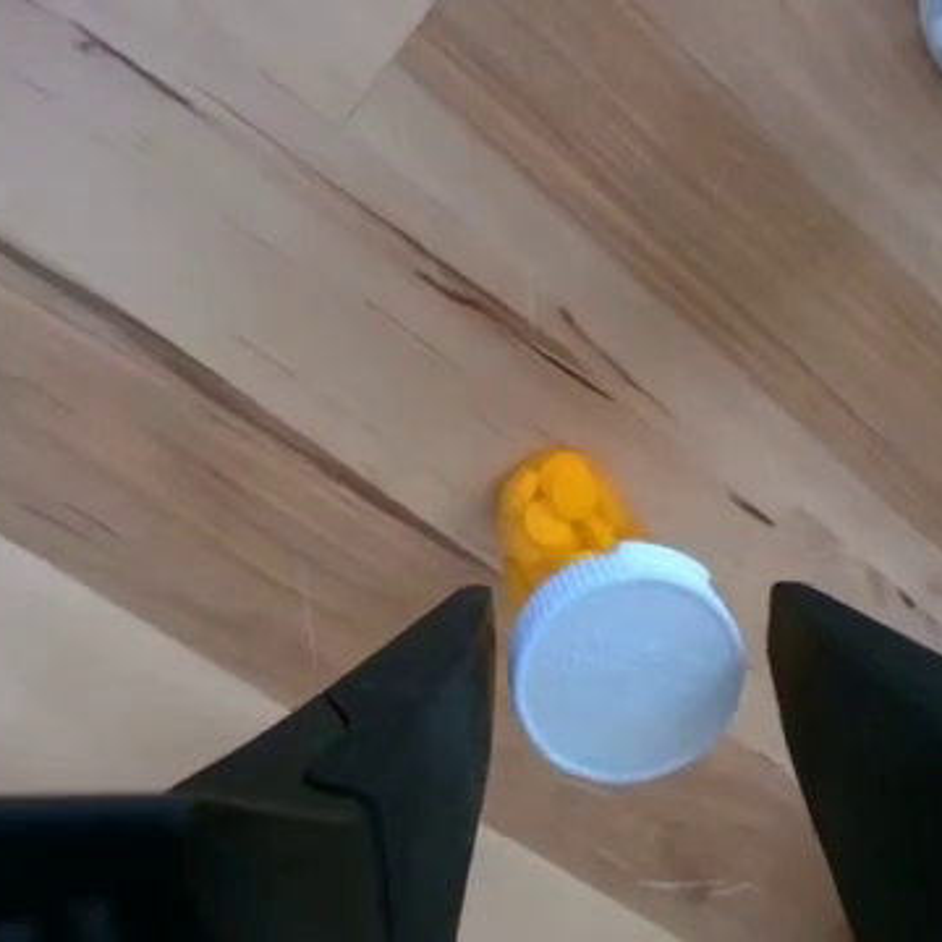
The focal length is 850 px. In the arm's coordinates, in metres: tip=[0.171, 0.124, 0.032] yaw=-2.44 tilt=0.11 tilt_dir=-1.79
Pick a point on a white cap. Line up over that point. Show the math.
White cap: pixel (603, 629)
Going straight down, the gripper lands at: (647, 616)
Gap right in the picture ≈ -0.008 m
Gap up in the picture ≈ 0.007 m
Picture right, in the arm's axes = (cos(yaw), sin(yaw)) = (cos(-2.44), sin(-2.44)) = (-0.764, -0.645)
Picture up, in the arm's axes = (-sin(yaw), cos(yaw)) = (0.645, -0.764)
Move = gap right · picture right + gap up · picture up = -0.008 · (-0.764, -0.645) + 0.007 · (0.645, -0.764) = (0.011, 0.000) m
New position = tip + move = (0.171, 0.124) + (0.011, 0.000) = (0.182, 0.124) m
Length of the move = √(0.011² + 0.000²) = 0.011 m
Lined up to begin with (within 0.02 m)? 0.011 < 0.02, so yes
